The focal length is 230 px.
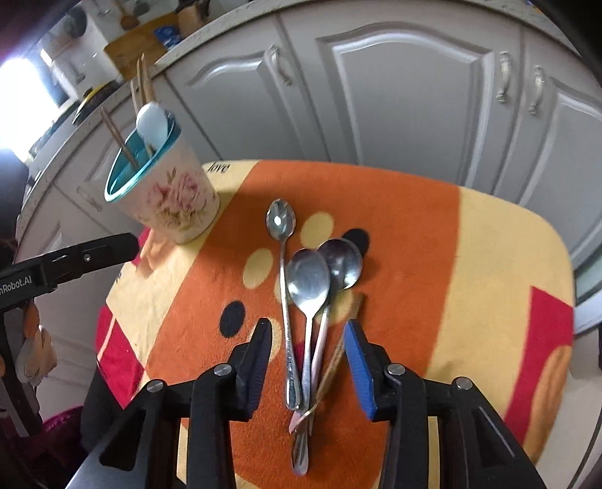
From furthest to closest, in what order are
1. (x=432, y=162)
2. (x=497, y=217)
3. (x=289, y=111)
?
(x=289, y=111) → (x=432, y=162) → (x=497, y=217)

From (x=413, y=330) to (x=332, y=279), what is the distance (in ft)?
0.244

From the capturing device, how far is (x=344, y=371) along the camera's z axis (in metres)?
0.155

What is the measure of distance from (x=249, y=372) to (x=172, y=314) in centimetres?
19.3

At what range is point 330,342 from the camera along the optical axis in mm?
168

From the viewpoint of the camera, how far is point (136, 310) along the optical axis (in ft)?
0.816

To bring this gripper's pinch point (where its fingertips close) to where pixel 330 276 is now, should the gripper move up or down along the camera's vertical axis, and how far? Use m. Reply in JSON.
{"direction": "up", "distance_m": 0.029}

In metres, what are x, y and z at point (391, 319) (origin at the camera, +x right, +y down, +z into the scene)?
(0.066, 0.040, 0.162)

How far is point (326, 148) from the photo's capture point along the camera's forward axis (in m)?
0.561

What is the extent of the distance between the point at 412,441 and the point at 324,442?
0.119 m

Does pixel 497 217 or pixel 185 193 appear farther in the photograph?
pixel 185 193

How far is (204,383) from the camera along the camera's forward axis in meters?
0.068

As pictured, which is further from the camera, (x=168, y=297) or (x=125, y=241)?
(x=168, y=297)

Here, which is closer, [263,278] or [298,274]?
[298,274]

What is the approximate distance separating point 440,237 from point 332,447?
0.191 meters

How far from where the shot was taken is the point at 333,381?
0.153m

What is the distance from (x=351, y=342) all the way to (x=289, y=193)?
0.193 meters

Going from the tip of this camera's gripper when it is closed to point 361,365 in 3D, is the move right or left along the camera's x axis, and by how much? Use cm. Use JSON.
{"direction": "right", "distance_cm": 2.2}

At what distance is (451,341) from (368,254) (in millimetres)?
99

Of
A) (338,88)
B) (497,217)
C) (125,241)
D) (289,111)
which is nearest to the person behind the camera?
(125,241)

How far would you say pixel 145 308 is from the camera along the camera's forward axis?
0.244 m

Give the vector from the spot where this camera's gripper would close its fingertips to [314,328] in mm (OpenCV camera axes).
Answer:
(8, 11, 47)

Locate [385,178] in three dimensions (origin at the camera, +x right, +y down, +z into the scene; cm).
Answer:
(8.8, -9.4, 22.4)

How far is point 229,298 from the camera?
213mm

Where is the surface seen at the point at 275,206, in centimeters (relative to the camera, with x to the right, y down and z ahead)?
(-2.7, -6.1, 22.8)

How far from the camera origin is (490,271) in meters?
0.149

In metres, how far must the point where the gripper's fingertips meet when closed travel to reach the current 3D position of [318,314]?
0.052
